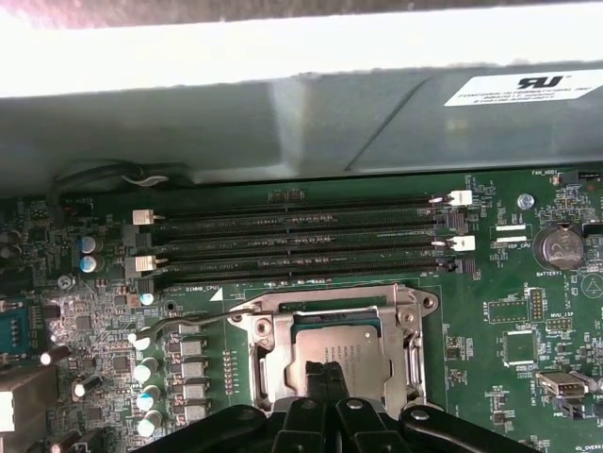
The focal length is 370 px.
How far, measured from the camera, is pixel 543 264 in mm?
183

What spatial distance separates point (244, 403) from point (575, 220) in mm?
188

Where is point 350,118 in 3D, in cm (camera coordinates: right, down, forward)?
(1.2, -2.7, 8.9)

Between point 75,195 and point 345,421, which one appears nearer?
point 345,421

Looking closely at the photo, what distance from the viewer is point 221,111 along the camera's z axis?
9.3cm

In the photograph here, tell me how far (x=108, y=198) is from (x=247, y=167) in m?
0.07

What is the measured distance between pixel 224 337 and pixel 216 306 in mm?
16

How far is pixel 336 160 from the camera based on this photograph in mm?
139

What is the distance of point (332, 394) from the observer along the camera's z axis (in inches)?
5.01

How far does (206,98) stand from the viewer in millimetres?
84

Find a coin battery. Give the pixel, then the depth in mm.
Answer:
[556,247], 179 mm

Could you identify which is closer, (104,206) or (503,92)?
(503,92)

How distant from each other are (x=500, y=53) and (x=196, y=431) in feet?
0.34

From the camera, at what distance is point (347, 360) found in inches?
6.86

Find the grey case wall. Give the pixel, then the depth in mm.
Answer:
(284,124), 99 mm

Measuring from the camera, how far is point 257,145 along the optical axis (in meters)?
0.13

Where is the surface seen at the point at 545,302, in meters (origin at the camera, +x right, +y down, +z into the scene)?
(0.122, 0.036, 0.185)

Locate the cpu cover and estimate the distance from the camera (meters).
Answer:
(274, 362), 0.174 meters

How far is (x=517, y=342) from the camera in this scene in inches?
7.26
